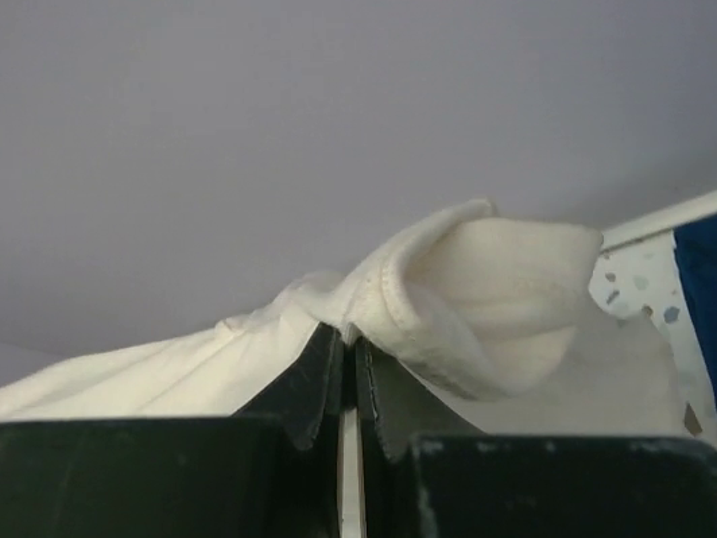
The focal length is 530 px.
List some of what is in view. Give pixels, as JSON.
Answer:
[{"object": "rolled hem", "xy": [480, 290]}]

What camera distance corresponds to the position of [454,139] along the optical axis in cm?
40.5

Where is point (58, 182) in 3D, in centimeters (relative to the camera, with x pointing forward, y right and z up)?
(43.9, -25.1, 7.2)

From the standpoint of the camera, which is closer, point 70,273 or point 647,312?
point 647,312

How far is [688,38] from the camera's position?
1.073 ft

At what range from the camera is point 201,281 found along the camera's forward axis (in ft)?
2.018

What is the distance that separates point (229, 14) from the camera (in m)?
0.301

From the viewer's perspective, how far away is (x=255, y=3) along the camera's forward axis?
0.967ft

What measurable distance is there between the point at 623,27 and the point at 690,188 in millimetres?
221

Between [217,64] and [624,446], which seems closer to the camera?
[624,446]

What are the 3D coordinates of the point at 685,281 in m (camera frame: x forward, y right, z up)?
(0.455, 0.282, -0.010)

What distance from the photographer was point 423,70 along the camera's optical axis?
343mm

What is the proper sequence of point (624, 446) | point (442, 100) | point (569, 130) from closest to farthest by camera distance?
point (624, 446) → point (442, 100) → point (569, 130)

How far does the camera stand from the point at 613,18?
1.021 ft

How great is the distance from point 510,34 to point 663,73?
11.8 centimetres

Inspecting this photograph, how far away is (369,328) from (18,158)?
0.400 metres

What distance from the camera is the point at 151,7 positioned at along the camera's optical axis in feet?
0.973

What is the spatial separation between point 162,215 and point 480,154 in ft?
0.942
